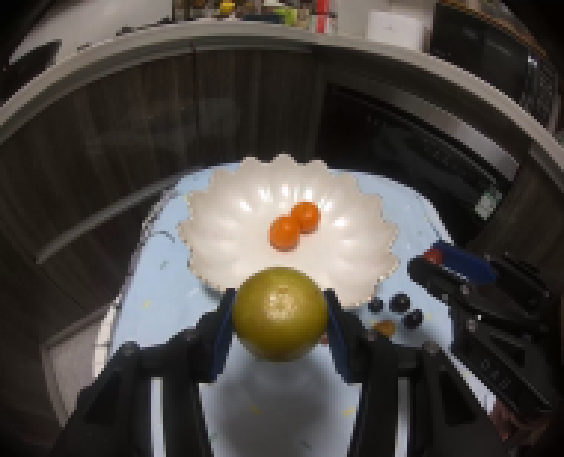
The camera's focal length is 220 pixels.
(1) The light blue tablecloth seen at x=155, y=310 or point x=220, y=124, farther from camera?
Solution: Point x=220, y=124.
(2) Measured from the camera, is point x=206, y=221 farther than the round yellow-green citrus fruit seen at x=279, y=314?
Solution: Yes.
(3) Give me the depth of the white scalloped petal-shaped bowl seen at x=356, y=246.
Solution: 12.2 inches.
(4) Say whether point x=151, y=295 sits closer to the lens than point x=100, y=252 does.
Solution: Yes.
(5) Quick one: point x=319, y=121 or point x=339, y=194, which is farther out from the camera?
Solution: Point x=319, y=121.
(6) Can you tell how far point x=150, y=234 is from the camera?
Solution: 12.0 inches.
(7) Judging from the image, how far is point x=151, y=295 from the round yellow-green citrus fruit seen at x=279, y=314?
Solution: 9.3 inches.
